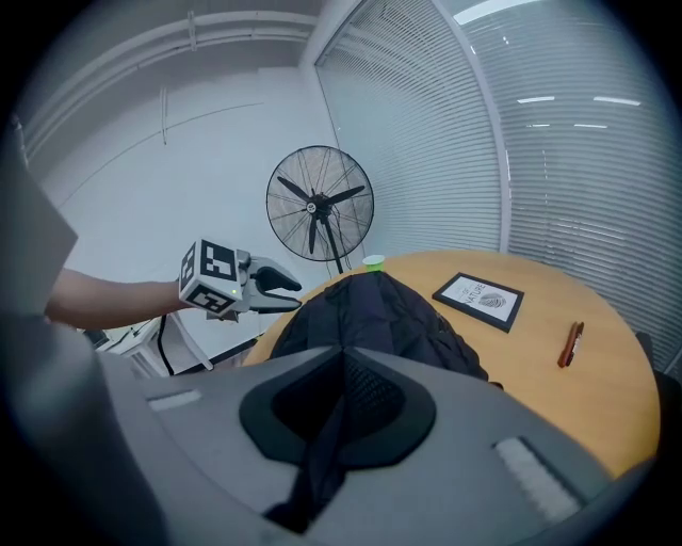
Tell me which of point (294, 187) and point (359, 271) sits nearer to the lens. point (359, 271)
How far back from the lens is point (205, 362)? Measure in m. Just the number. 1.14
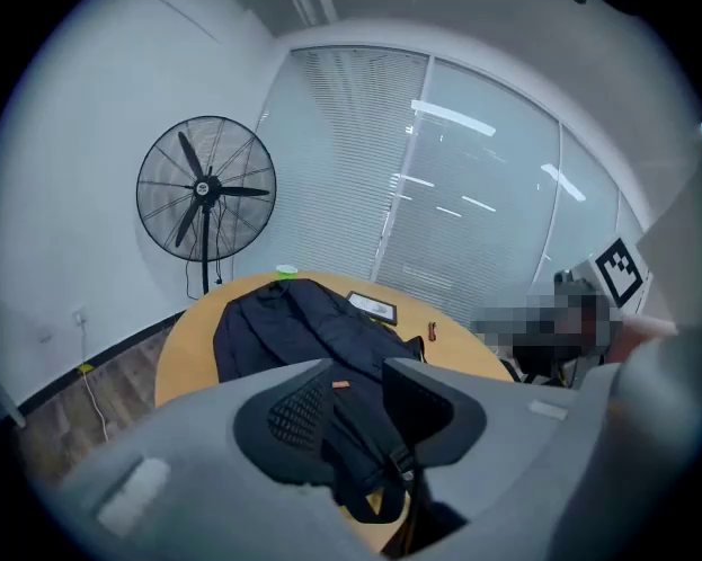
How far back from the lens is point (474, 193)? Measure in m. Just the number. 0.78
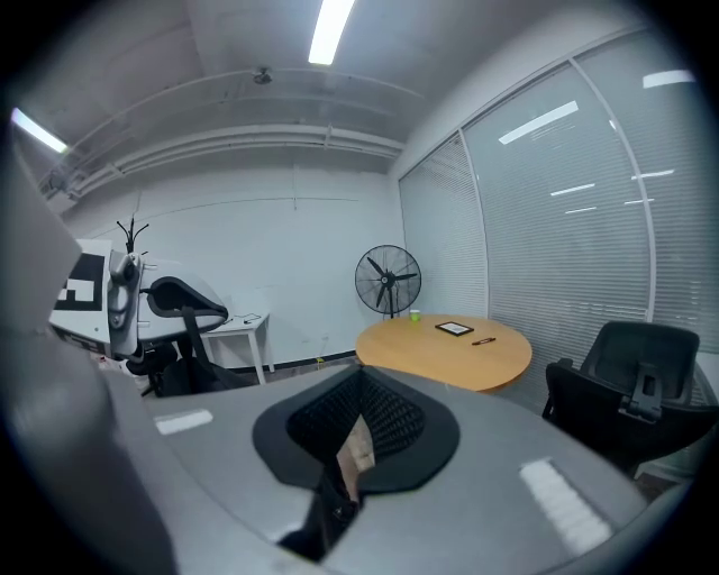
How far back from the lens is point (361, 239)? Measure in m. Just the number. 2.18
